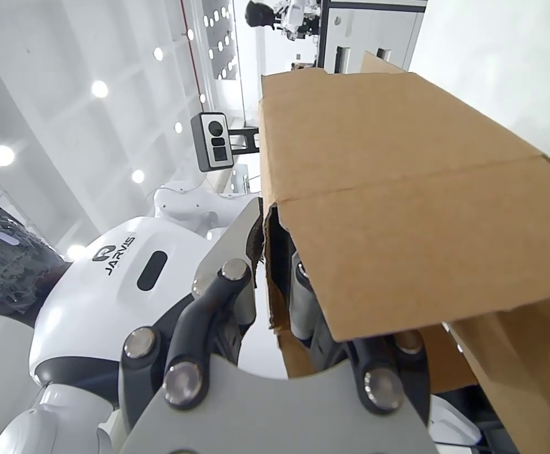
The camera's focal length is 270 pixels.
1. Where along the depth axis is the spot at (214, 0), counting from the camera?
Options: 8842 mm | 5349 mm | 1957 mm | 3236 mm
5349 mm
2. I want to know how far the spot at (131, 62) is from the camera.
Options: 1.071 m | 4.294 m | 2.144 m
4.294 m
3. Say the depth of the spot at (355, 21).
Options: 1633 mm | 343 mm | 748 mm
748 mm
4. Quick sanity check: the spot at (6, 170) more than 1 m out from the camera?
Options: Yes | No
Yes
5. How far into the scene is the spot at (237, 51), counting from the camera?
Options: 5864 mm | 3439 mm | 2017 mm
5864 mm
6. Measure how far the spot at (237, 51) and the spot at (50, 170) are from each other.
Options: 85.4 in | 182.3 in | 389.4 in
182.3 in
